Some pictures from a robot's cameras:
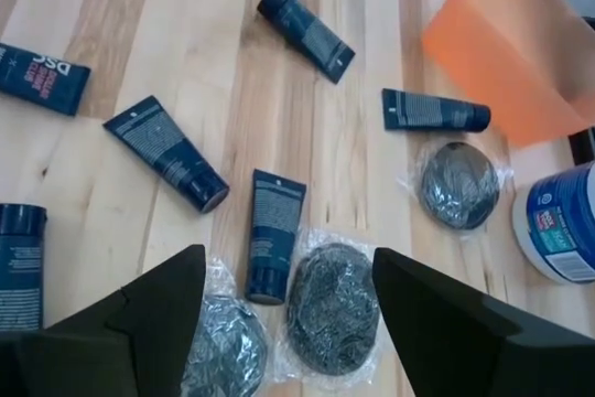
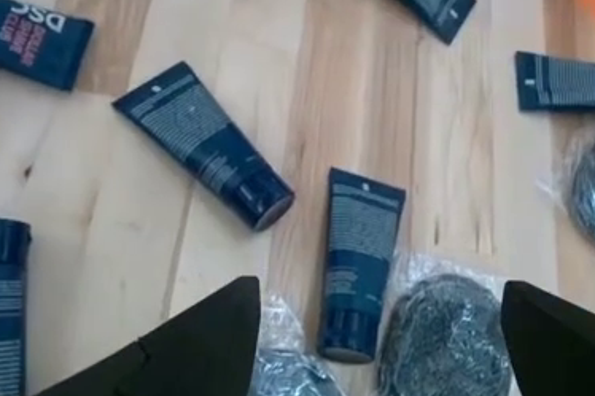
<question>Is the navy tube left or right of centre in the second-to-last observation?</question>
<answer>Left</answer>
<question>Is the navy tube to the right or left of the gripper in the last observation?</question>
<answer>Left</answer>
